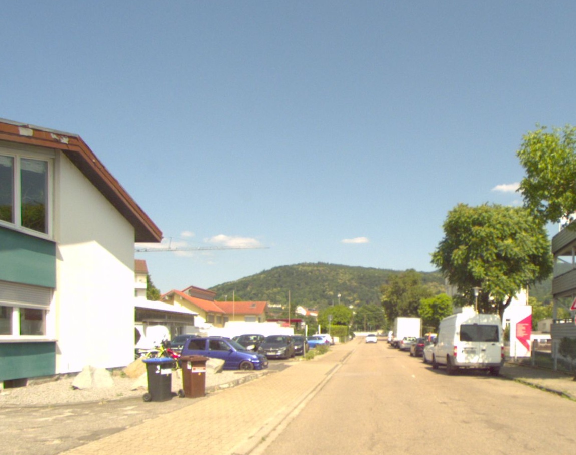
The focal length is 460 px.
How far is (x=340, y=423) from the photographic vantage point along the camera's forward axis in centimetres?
822

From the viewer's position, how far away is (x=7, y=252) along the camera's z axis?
40.6 feet

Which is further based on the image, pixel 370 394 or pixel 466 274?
pixel 466 274

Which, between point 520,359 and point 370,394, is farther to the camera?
point 520,359

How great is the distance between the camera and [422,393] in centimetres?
1155

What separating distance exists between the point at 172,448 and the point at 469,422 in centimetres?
520

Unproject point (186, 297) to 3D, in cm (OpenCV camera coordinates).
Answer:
(-1504, 1122, 7453)

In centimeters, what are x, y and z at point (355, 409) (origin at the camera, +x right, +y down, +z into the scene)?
(151, 398, 951)

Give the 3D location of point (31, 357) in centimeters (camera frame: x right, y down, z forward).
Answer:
(-639, 340, 1260)

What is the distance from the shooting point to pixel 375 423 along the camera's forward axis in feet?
25.9

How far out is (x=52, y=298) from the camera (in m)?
13.7

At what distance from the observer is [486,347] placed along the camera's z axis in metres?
15.2

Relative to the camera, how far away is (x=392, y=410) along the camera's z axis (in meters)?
9.25

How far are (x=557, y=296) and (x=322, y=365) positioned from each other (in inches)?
737

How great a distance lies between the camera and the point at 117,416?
8.93 metres

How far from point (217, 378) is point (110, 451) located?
8864 mm

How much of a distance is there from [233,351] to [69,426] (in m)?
9.30

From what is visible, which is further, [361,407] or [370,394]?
[370,394]

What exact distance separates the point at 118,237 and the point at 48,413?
8.37 meters

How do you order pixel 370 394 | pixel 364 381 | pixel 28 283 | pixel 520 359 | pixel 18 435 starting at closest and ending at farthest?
pixel 18 435 < pixel 370 394 < pixel 28 283 < pixel 364 381 < pixel 520 359

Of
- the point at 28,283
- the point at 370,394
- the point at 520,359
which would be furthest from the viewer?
the point at 520,359

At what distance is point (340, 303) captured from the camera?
78.6 m

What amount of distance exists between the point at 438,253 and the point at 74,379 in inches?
1060
